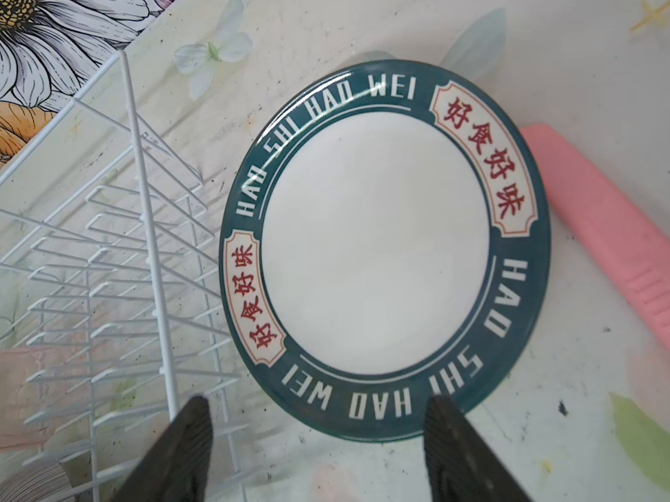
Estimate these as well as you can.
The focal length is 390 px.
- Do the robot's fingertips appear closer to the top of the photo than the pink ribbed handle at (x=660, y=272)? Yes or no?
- No.
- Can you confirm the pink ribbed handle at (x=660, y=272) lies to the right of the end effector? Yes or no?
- Yes.
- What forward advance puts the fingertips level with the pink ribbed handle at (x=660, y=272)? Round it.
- 0.08 m.
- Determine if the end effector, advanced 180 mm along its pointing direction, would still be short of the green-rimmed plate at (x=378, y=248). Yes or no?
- No.
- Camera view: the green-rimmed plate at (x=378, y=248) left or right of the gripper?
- Right.
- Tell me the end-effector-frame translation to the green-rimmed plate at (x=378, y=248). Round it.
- 0.04 m right, 0.05 m down, 0.14 m forward.
